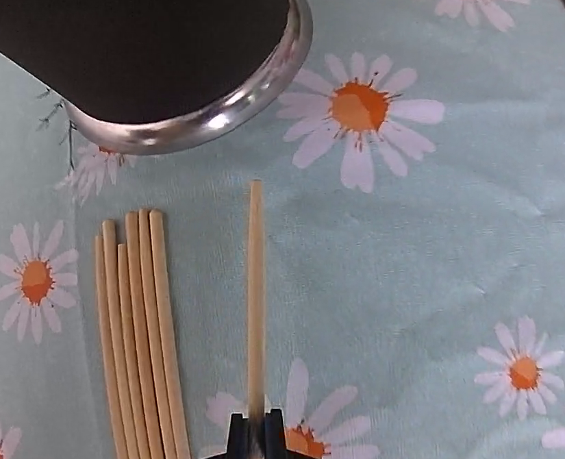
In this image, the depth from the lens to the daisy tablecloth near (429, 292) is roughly 14.0 centimetres.
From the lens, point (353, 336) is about 14.0 centimetres away.
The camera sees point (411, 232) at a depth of 14.5 centimetres.
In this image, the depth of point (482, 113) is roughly 15.0 centimetres.
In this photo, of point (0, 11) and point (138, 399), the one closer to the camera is point (0, 11).
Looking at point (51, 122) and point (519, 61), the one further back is point (51, 122).
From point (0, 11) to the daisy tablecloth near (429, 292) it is 15.8 centimetres.
